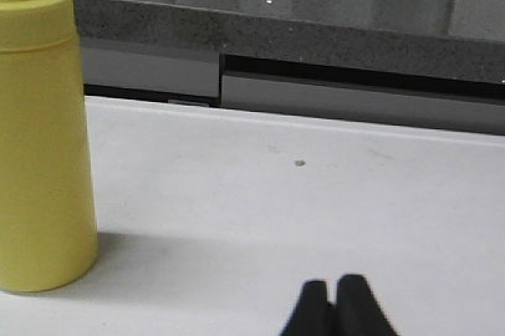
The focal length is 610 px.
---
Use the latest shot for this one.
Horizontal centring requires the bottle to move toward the right.
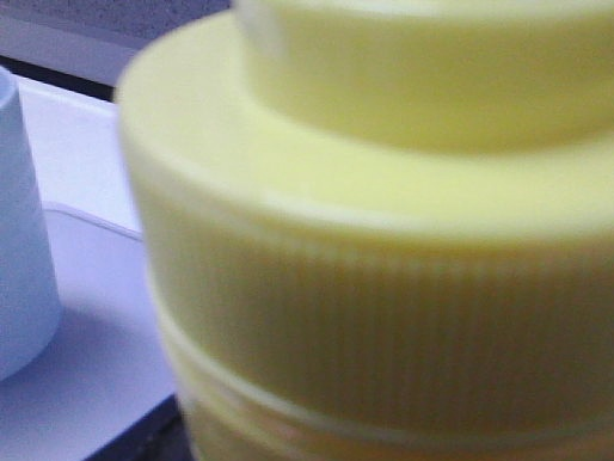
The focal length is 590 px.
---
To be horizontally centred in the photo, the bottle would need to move left.
